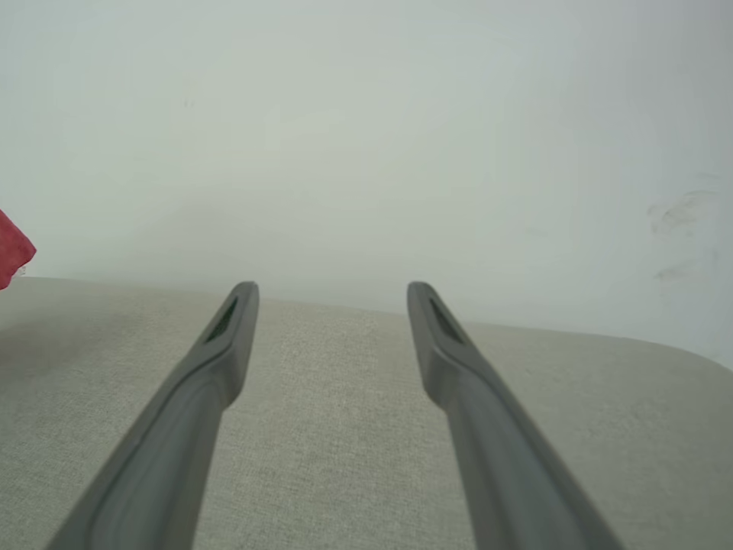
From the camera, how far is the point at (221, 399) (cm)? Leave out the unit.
7.7

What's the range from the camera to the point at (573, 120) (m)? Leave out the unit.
0.521

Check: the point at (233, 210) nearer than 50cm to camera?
no

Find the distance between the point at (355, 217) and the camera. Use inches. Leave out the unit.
24.0

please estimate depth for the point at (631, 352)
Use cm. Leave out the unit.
44.0

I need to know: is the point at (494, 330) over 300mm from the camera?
yes

